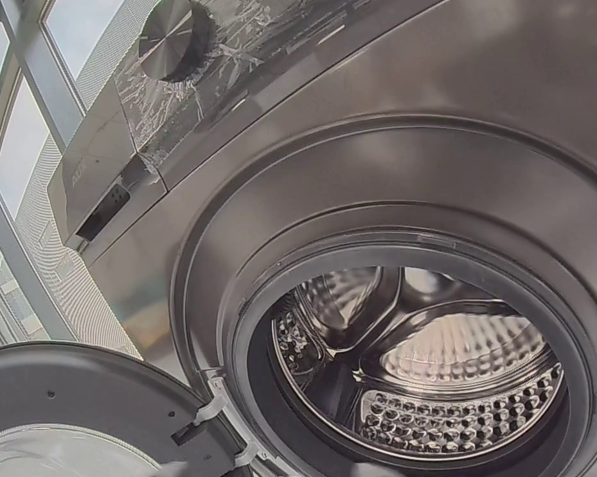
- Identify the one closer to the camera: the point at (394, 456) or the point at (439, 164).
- the point at (439, 164)
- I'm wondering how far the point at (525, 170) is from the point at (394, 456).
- about 0.36 m
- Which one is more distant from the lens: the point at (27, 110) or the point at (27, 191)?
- the point at (27, 191)
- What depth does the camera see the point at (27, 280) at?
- about 1.92 m
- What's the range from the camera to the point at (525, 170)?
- about 0.16 m
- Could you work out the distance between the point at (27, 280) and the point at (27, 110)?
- about 1.22 m
